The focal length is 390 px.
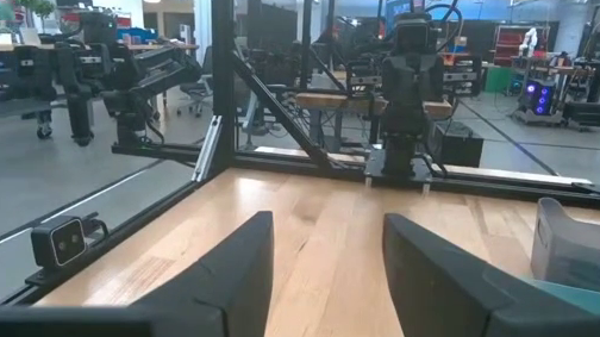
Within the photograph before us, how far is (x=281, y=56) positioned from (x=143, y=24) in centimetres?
332.4

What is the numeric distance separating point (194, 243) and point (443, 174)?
0.49 m

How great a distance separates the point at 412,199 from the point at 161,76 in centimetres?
62.8

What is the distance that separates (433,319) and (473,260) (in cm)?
1.5

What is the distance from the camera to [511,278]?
0.07 meters

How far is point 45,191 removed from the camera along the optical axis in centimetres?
276.0

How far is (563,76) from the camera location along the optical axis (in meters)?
4.80

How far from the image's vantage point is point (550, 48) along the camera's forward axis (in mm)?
4810

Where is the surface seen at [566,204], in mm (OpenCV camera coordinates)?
(468, 63, 686)

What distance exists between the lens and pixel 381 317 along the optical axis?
38.4 cm

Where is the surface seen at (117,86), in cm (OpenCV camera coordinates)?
(-39.8, -17.9, 83.0)

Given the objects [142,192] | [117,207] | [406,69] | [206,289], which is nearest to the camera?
[206,289]

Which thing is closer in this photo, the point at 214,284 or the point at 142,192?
the point at 214,284

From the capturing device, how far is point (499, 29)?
477.7 centimetres

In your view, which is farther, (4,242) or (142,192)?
(142,192)

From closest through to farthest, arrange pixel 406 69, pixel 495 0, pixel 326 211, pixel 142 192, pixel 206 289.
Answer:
pixel 206 289 < pixel 406 69 < pixel 326 211 < pixel 142 192 < pixel 495 0

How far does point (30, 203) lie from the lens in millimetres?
2546

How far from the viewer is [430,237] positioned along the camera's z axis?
0.09 m

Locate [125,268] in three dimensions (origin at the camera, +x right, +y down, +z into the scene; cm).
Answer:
(-20.6, 11.8, 44.7)

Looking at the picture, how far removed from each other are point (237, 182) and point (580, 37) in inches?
215.39

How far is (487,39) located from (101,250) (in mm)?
5326

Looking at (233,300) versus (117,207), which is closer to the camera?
(233,300)

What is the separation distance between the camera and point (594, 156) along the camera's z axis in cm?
370.1
